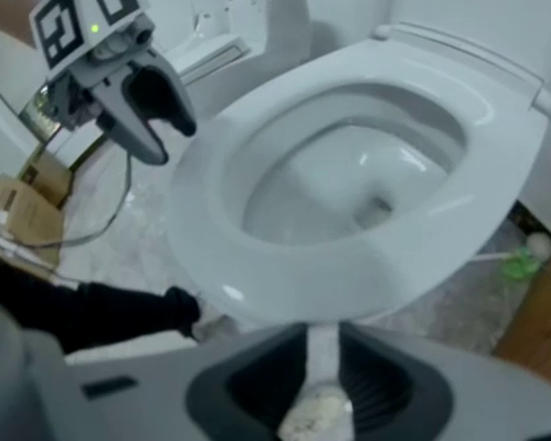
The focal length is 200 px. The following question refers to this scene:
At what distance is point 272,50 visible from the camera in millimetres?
618

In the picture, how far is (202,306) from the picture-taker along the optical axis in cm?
52.2

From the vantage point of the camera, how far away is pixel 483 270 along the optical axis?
38.3 centimetres

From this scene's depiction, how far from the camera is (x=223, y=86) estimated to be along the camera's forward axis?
670mm

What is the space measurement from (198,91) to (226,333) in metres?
0.804

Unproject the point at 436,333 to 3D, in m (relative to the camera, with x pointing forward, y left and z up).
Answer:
(0.370, -0.416, -0.310)

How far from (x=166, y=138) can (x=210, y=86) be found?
79.3 cm

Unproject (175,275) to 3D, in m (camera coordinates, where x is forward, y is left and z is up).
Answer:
(0.744, 0.389, -0.207)

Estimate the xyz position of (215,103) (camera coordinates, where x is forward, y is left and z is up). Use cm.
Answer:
(71.9, 24.5, 44.7)

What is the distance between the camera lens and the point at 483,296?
1.149 feet

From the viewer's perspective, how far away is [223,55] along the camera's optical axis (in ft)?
1.932

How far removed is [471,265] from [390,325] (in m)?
0.321

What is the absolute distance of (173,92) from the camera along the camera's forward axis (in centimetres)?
20.9

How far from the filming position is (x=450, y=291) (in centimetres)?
40.1

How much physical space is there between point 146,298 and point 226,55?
0.764 m

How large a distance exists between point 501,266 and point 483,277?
89 millimetres

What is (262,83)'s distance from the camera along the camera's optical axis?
732 mm
